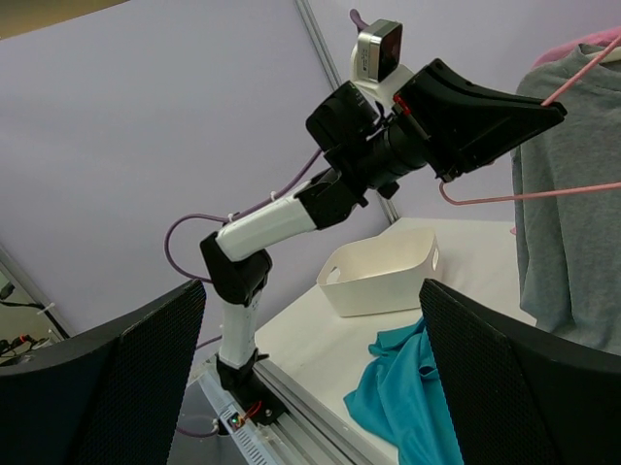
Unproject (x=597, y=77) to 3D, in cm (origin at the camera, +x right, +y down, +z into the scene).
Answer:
(27.9, -15.1, 36.5)

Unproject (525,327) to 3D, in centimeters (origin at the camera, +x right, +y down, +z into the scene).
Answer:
(5.3, 2.4, 9.3)

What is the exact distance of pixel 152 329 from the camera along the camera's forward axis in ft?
0.336

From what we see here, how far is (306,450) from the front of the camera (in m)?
0.665

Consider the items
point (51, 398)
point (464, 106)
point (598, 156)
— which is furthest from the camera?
point (598, 156)

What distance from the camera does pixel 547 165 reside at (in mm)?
446

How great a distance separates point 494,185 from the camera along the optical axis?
39.84 inches

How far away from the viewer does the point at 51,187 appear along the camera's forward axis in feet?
2.880

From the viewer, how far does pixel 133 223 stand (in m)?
0.973

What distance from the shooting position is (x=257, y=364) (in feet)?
3.222

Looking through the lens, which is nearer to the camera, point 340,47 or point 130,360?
point 130,360

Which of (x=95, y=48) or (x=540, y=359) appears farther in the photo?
(x=95, y=48)

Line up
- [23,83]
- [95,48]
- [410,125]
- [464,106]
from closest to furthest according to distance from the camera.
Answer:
[464,106]
[410,125]
[23,83]
[95,48]

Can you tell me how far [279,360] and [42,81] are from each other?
850mm

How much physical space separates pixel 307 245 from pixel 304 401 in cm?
56.5

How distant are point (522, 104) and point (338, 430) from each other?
60.2cm

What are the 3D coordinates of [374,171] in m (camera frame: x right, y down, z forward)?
(0.071, -0.067, 0.419)

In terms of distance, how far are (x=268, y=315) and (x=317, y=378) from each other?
0.402m

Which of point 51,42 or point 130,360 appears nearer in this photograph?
point 130,360

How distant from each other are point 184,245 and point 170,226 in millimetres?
62

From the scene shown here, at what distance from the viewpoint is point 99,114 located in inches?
36.06

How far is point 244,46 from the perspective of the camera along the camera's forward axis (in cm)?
109.1

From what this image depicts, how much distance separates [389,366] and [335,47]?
95.5 centimetres
